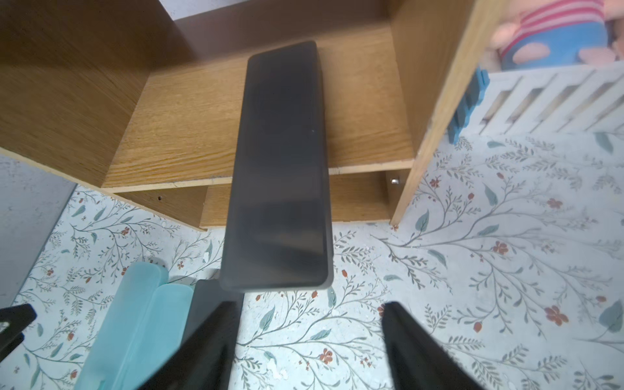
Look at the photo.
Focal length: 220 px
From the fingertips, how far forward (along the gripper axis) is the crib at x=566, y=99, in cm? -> Estimated 22.4 centimetres.
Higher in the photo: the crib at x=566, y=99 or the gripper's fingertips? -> In the photo, the crib at x=566, y=99 appears higher than the gripper's fingertips.
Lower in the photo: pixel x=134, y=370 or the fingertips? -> Pixel x=134, y=370 is lower in the photo.
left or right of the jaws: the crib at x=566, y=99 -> Right, I think.
